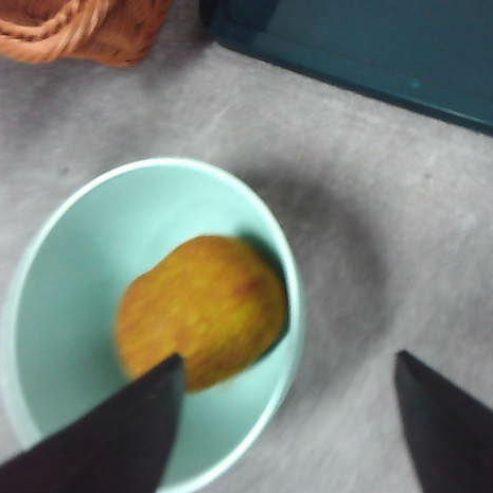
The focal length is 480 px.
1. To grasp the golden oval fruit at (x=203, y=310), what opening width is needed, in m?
0.070 meters
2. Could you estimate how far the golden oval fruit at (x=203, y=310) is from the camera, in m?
0.176 meters
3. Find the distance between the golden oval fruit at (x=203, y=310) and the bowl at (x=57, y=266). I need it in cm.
6.6 centimeters
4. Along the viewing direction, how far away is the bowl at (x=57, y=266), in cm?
19.5 centimeters
